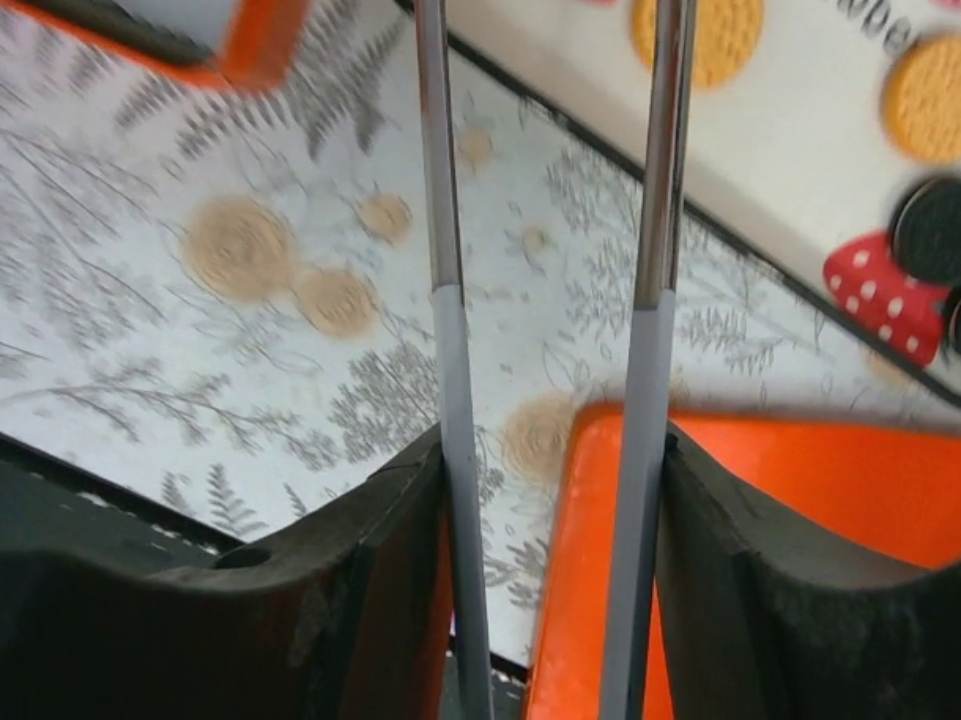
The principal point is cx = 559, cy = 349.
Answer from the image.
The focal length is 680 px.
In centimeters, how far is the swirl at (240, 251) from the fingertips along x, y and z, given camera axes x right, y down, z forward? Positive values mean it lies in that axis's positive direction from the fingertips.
-12.1, -5.6, 11.0

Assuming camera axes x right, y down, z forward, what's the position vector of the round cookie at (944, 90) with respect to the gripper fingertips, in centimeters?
15.1, -11.9, 11.4

